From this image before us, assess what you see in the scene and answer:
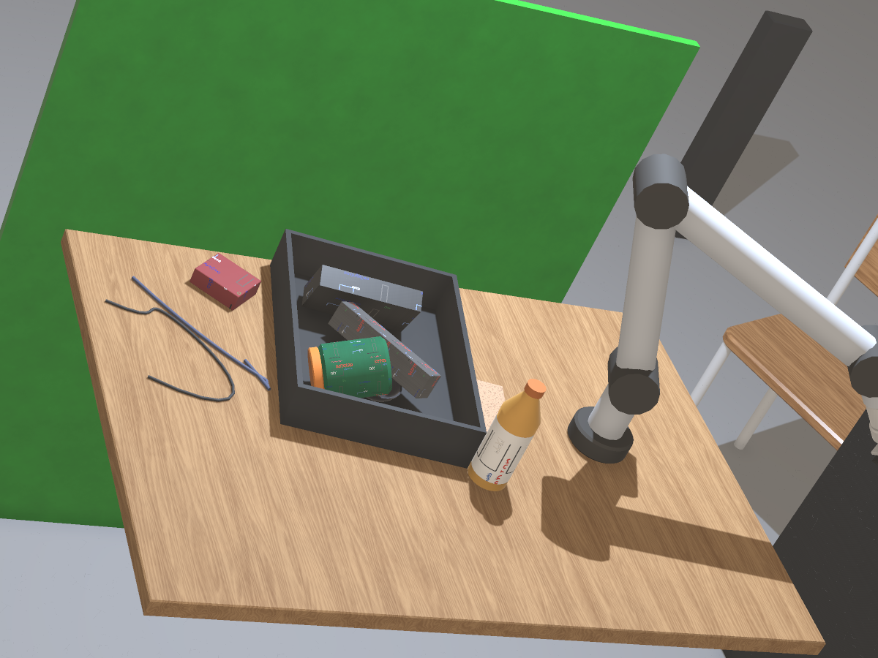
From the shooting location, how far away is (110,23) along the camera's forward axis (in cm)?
312.7

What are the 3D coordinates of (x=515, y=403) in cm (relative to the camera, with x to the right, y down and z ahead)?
(11.2, 10.9, 287.0)

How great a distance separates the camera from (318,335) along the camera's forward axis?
307.2 cm

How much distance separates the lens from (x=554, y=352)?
3.310 m

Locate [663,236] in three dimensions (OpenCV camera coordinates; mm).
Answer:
(332, -137, 2890)

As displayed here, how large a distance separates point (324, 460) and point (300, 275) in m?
0.448

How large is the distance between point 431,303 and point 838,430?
1.448 metres

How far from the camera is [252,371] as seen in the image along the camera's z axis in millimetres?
2929

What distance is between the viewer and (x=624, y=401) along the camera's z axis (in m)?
3.044

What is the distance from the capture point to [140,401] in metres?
2.780

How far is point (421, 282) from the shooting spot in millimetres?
3223

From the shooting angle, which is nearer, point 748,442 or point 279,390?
point 279,390

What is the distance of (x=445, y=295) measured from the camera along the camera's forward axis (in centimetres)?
323.3

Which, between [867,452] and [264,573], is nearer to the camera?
[264,573]

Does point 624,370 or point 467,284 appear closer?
point 624,370

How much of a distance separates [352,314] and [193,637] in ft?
3.231

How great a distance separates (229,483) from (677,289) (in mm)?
2995
